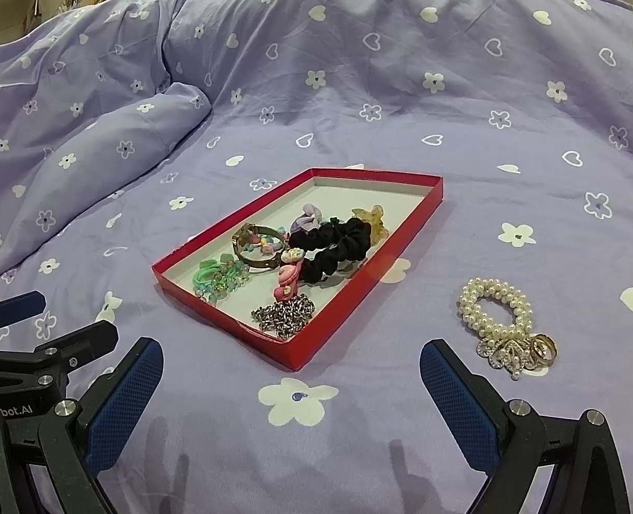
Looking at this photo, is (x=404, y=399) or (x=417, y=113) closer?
(x=404, y=399)

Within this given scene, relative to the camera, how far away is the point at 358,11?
0.49 metres

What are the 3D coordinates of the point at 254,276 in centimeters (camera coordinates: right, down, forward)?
(-6.2, 1.9, 31.3)

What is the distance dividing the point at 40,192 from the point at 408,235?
687mm

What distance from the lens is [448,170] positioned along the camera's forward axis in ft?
1.35

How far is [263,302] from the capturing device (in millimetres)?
273

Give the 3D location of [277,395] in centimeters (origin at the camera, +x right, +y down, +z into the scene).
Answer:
(-2.1, 7.9, 16.9)

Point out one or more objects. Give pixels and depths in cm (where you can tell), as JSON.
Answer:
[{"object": "gold bangle", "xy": [254, 249]}, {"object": "pink charm", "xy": [286, 280], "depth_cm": 26.4}, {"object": "black scrunchie", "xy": [334, 249], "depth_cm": 27.4}, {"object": "silvery chain", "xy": [285, 314]}, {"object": "shallow red box", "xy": [226, 302]}, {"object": "pearl bracelet", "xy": [496, 310]}]

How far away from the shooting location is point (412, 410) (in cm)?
15.6

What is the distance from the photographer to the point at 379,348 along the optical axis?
0.674ft

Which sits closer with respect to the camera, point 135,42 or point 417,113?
point 417,113

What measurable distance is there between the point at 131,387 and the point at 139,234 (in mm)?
417

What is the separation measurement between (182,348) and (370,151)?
1.390ft

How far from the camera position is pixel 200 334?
0.770 ft

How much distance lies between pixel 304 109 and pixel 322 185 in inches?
9.32

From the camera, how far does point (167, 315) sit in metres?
0.27

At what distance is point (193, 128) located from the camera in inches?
29.78

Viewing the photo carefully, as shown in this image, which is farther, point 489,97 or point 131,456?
point 489,97
